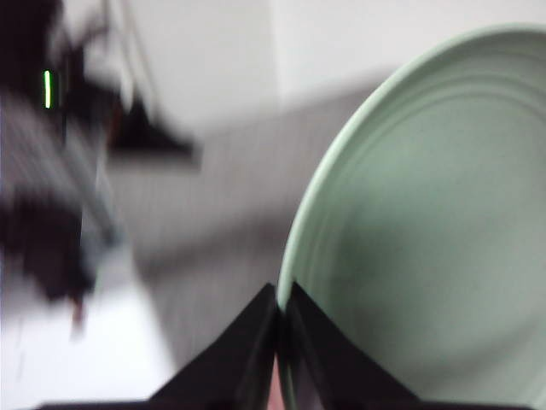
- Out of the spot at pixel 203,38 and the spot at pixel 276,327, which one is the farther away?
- The spot at pixel 203,38.
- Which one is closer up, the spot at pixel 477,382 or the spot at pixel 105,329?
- The spot at pixel 477,382.
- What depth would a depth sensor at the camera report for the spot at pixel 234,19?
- About 53.3 inches.
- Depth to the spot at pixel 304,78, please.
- About 56.5 inches.
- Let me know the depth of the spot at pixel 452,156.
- About 5.5 inches.
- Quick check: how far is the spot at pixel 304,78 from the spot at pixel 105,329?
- About 47.1 inches.
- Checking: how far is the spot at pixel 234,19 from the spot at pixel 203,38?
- About 5.0 inches.
